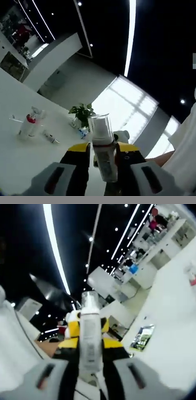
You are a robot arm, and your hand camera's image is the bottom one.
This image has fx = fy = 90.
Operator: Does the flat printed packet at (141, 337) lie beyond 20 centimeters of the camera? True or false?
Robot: true
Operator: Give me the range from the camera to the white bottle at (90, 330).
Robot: The white bottle at (90, 330) sits about 10 centimeters away.
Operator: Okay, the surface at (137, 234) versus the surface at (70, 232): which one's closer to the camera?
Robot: The surface at (70, 232) is closer.
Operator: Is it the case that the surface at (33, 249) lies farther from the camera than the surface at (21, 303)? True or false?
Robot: false
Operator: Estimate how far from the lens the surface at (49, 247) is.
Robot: The camera is 170 centimeters from the surface at (49, 247).
